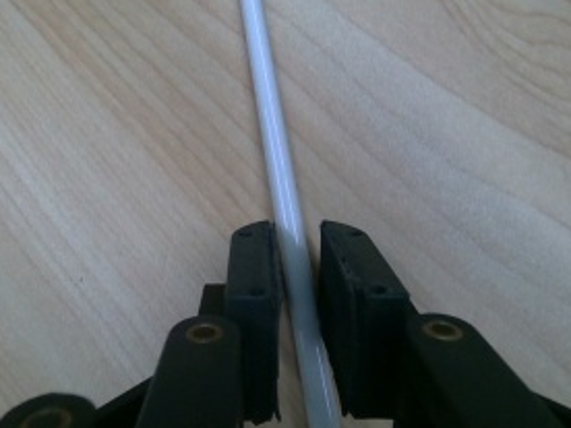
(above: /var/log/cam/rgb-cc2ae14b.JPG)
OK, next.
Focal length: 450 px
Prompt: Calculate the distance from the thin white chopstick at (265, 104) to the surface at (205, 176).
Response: 24 mm

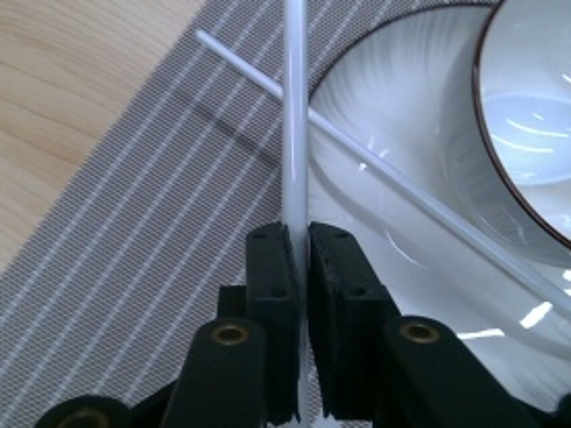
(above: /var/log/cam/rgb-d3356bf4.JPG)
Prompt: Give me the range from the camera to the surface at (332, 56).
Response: 231 mm

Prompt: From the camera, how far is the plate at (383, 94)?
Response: 219 mm

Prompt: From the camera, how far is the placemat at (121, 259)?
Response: 198 mm

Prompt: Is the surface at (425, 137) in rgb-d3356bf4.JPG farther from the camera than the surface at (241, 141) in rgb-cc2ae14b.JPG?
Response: yes

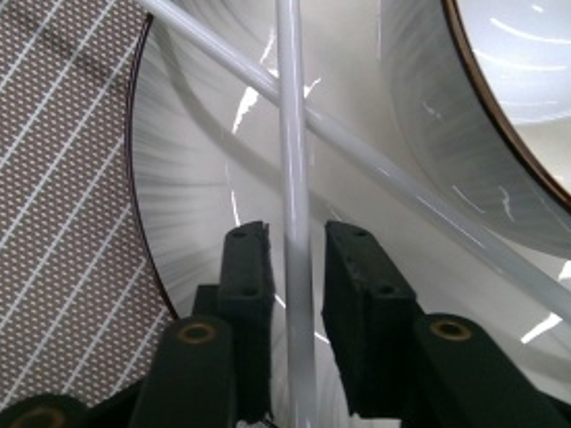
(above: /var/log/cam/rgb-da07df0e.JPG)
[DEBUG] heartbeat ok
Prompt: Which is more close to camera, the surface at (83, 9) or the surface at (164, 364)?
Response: the surface at (164, 364)

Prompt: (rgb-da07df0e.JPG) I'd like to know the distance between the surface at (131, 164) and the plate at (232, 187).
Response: 35 mm

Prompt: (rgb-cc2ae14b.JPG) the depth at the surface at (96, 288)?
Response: 108 mm

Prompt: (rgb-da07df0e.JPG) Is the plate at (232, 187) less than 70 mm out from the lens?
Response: no

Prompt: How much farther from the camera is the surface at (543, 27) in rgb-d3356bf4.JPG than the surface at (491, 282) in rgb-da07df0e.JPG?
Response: 37 mm

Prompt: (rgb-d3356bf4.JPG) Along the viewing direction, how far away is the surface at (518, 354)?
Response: 207 mm

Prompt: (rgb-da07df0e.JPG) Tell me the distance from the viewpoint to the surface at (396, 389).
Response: 72 mm

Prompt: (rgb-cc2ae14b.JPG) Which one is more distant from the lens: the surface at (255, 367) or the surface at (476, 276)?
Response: the surface at (476, 276)

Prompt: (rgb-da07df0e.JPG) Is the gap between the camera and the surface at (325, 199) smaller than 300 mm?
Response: yes

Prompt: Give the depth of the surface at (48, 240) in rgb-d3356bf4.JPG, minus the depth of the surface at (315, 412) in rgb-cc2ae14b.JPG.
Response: 99 mm

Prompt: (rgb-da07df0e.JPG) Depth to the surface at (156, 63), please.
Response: 113 mm

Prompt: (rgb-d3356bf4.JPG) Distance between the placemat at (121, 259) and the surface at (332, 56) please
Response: 143 mm

